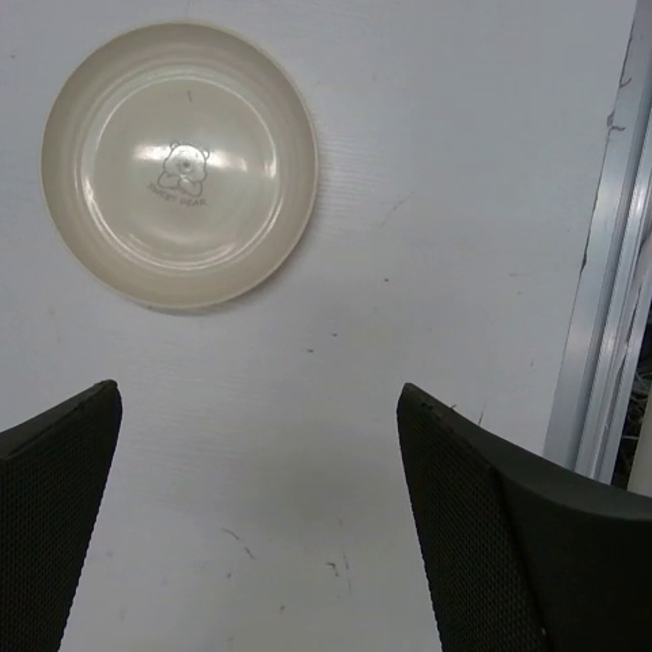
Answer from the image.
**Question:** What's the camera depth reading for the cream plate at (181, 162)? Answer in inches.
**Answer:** 15.6 inches

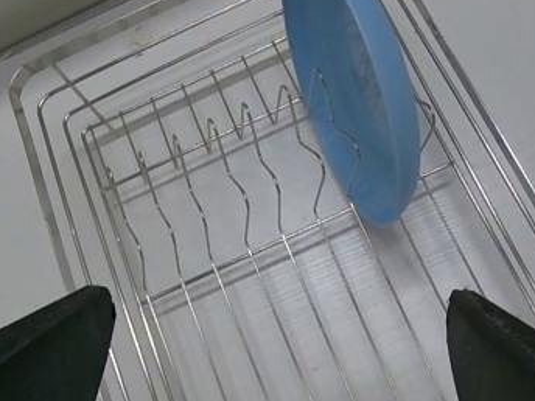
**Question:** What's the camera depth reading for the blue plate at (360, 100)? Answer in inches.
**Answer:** 17.6 inches

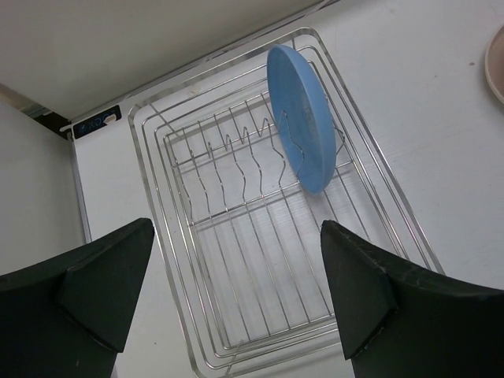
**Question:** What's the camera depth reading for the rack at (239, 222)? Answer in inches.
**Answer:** 19.8 inches

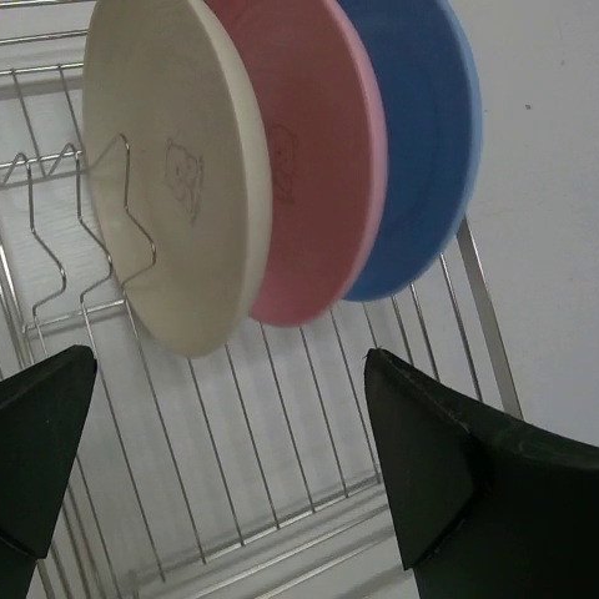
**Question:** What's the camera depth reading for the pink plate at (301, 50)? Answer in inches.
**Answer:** 9.0 inches

